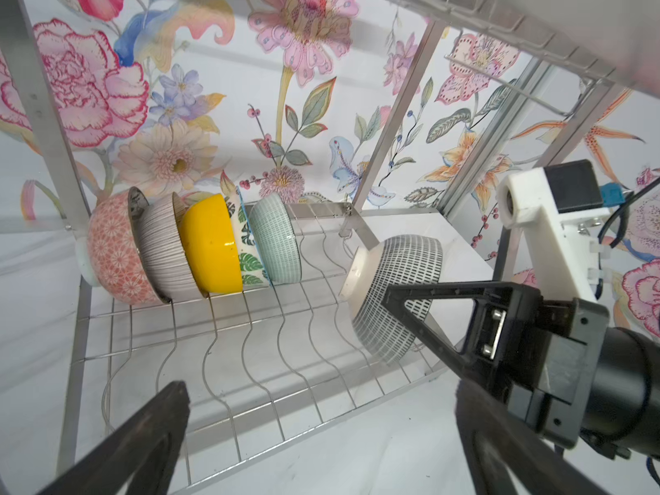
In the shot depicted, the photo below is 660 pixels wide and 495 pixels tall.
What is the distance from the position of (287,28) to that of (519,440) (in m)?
0.443

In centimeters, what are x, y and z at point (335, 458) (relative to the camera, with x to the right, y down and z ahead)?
(0.6, 19.8, 28.2)

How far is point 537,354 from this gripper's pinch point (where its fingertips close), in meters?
0.111

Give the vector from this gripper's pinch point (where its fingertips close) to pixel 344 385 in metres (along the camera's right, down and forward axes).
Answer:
(0.020, 0.105, 0.237)

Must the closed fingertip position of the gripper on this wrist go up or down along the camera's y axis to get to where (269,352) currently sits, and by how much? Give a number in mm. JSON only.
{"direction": "down", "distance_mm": 68}

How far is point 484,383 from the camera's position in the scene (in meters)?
0.159

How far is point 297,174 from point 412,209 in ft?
1.085

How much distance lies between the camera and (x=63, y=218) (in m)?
0.393

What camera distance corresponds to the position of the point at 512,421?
0.249 ft

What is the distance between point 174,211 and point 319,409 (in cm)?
24.5

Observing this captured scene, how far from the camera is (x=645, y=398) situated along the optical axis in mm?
135

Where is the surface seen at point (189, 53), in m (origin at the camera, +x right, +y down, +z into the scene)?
(-0.173, -0.223, 0.332)

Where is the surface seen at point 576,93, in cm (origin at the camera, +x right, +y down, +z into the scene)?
(45.6, -26.7, 52.0)

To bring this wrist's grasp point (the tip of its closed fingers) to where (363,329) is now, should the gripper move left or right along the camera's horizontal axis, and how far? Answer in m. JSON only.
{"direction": "right", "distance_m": 0.027}

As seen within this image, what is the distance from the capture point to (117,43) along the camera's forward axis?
11.78 inches

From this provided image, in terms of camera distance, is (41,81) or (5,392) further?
(5,392)

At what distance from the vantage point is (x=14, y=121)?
0.306 meters

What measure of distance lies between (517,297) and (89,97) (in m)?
0.466

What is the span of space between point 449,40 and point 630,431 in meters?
0.531

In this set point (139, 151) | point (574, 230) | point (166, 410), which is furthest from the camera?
point (139, 151)

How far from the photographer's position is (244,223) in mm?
276

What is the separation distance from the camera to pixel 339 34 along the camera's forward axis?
395mm

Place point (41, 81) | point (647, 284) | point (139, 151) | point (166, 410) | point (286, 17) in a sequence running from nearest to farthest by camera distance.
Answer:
point (166, 410) → point (41, 81) → point (286, 17) → point (139, 151) → point (647, 284)

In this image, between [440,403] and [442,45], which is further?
[442,45]

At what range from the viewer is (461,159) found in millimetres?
679

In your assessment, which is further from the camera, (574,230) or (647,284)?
(647,284)

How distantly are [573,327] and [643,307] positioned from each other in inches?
20.93
